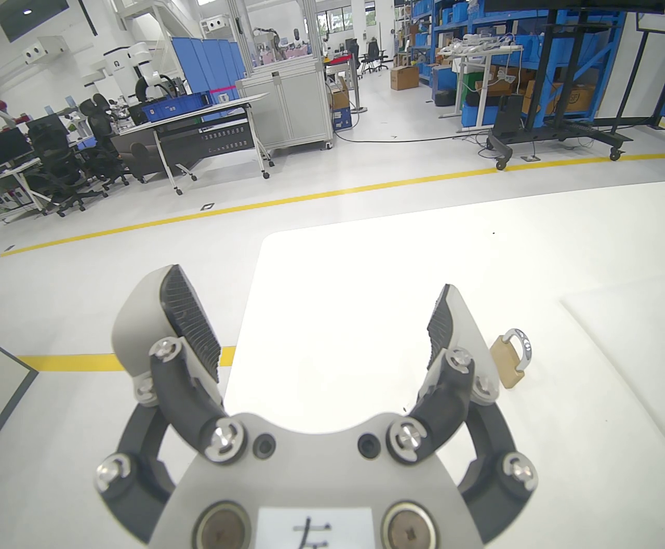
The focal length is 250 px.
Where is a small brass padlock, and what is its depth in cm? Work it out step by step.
Pixel: (511, 360)
Endpoints: (505, 334), (521, 378)
Apparent size = sqrt((521 - 505)**2 + (378 - 334)**2) = 47 px
Real size ~ 4.7 cm
Depth = focal length * real size / apparent size = 250 * 4.7 / 47 = 25.0 cm
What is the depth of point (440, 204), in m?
1.77
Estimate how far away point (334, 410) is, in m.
0.26
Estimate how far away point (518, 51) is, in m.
1.81
